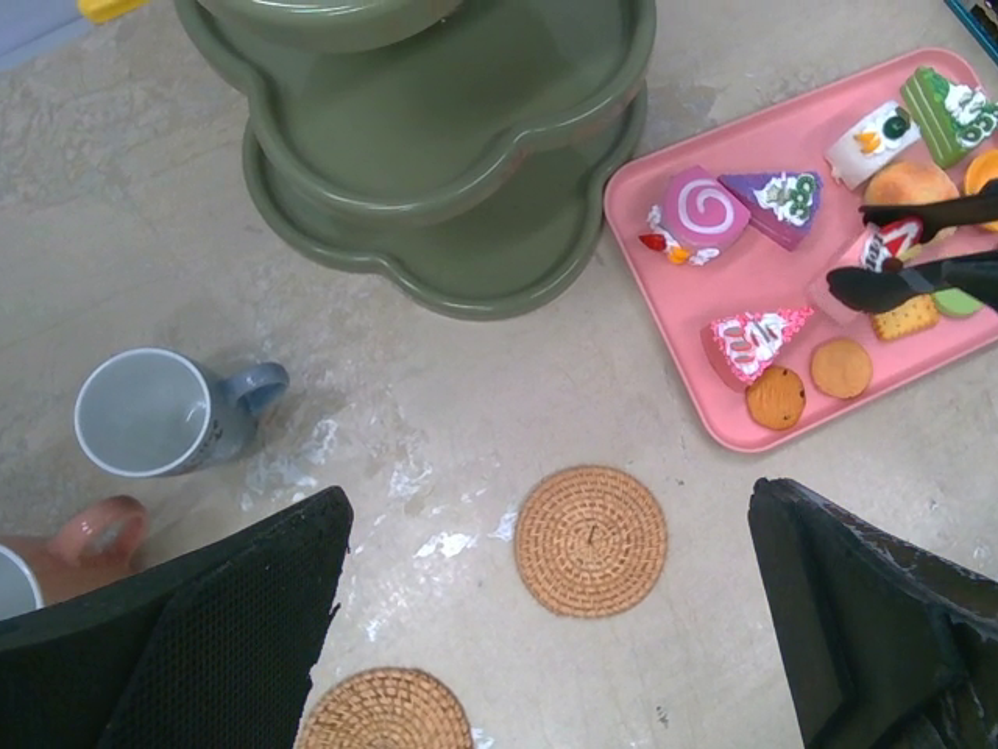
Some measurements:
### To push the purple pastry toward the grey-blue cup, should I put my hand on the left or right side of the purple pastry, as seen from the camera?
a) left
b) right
b

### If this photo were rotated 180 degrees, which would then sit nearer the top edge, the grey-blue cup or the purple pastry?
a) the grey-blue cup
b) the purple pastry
a

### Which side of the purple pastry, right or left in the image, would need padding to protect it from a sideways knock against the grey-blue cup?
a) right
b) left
b

